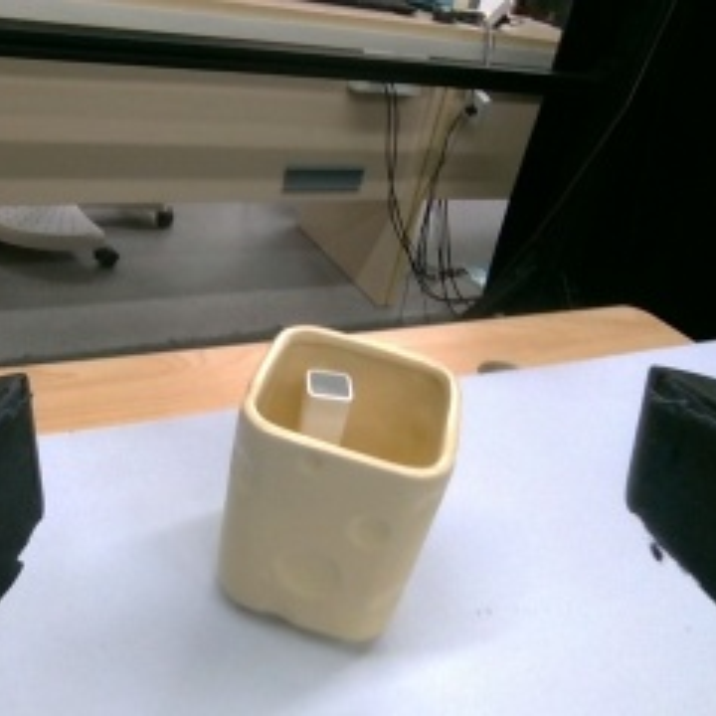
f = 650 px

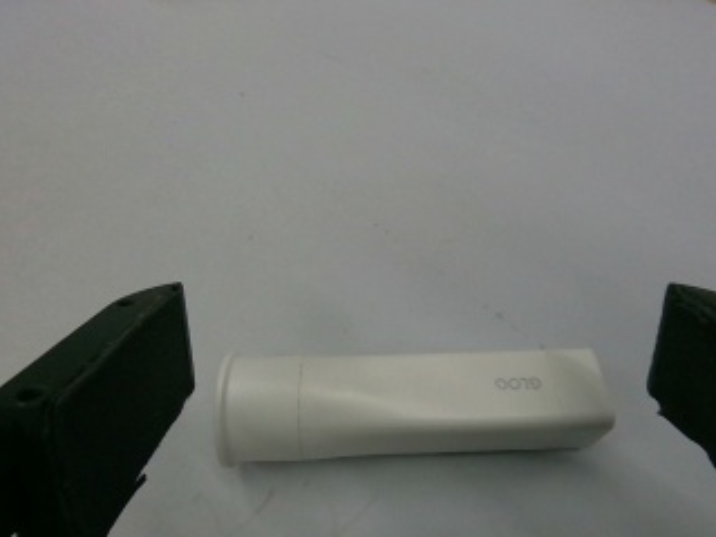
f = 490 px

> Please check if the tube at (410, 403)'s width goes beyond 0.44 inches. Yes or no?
yes
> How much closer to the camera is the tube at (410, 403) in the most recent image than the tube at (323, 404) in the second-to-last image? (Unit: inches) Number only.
6.9
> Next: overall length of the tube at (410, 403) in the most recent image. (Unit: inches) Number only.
3.4
